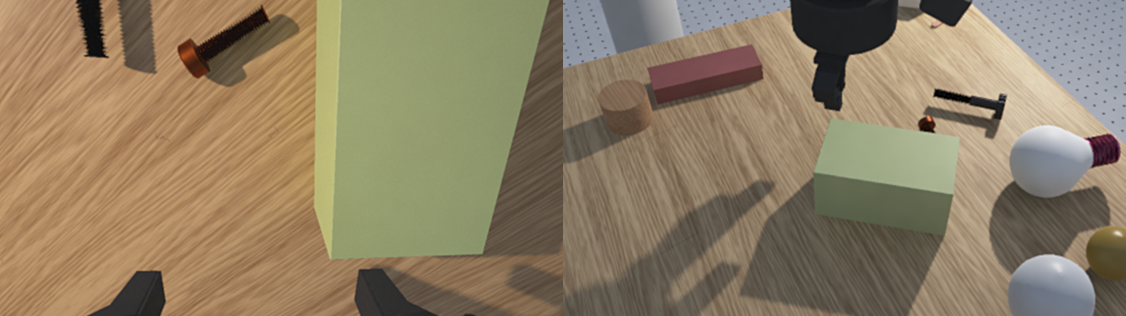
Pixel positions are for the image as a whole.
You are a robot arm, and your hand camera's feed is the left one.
The axial distance from the jaws to the block at (421, 94) is 21 millimeters.
Along the gripper's pointing direction, the bolt at (218, 42) lies ahead of the fingertips by 64 millimeters.
For the TCP to aim directly at the block at (421, 94), the required in-plane correction is 52 millimeters to the right and 58 millimeters up.
To grasp the bolt at (218, 42), the jaws have to slide left.
